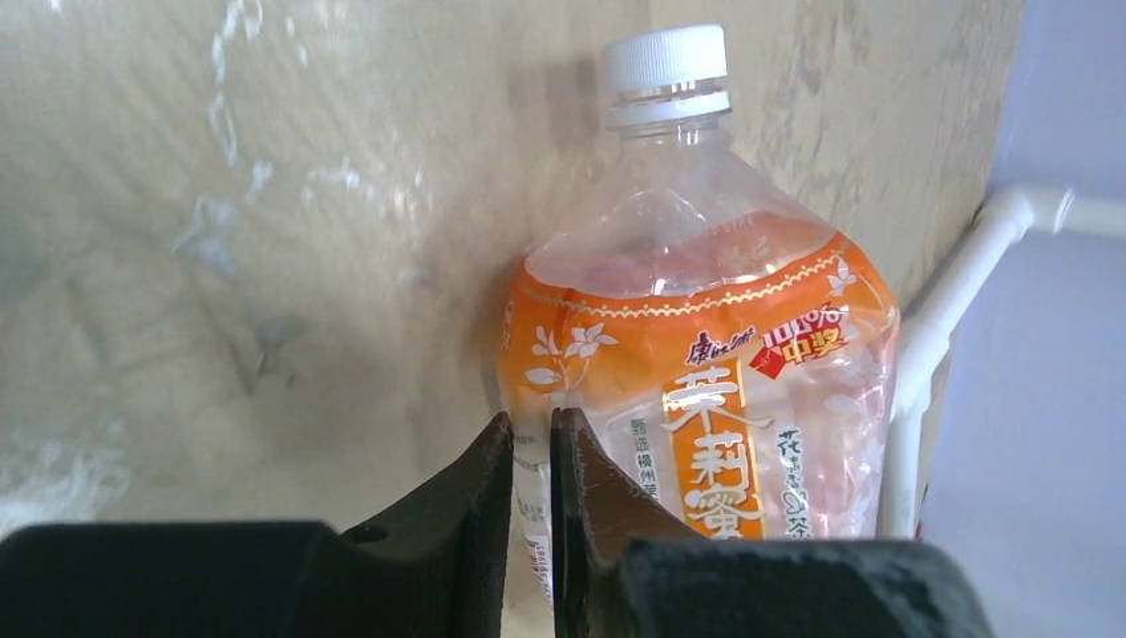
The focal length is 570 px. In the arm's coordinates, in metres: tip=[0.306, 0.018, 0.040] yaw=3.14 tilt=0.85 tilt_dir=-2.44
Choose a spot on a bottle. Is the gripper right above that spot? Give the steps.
Bottle: pixel (701, 313)
Spot straight below the gripper: (474, 376)
Offset right in the image ≈ 0.028 m
Offset up in the image ≈ 0.030 m
Image right, in the arm's axes = (cos(yaw), sin(yaw)) = (cos(3.14), sin(3.14)) = (-1.000, 0.002)
Image up, in the arm's axes = (-sin(yaw), cos(yaw)) = (-0.002, -1.000)
Move = offset right × image right + offset up × image up = 0.028 × (-1.000, 0.002) + 0.030 × (-0.002, -1.000) = (-0.028, -0.030) m
Target = tip + move = (0.306, 0.018) + (-0.028, -0.030) = (0.278, -0.012) m
Length of the move = √((-0.028)² + (-0.030)²) = 0.041 m
Lined up (within 0.02 m)? 0.041 ≥ 0.02, so no
